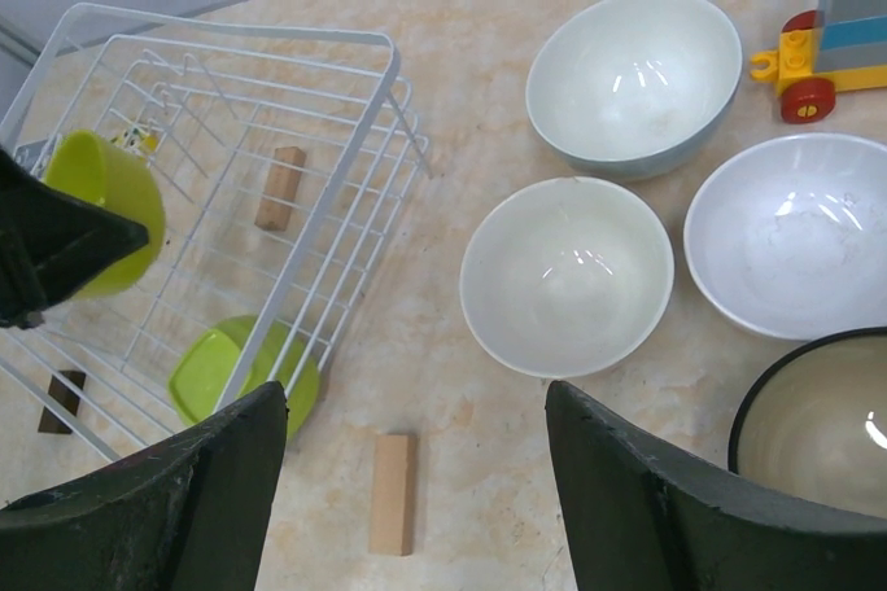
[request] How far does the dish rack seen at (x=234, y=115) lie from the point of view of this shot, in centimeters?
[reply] Roughly 55.6cm.
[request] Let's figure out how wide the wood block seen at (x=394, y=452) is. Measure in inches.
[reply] Approximately 1.1in.
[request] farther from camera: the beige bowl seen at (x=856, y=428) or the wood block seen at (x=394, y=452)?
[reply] The wood block is further away.
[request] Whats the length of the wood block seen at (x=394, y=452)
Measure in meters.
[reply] It's about 0.074m long.
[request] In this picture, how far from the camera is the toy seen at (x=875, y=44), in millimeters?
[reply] Roughly 291mm from the viewpoint.
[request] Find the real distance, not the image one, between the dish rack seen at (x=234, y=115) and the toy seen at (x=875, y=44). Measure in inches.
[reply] Best guess: 20.0in.
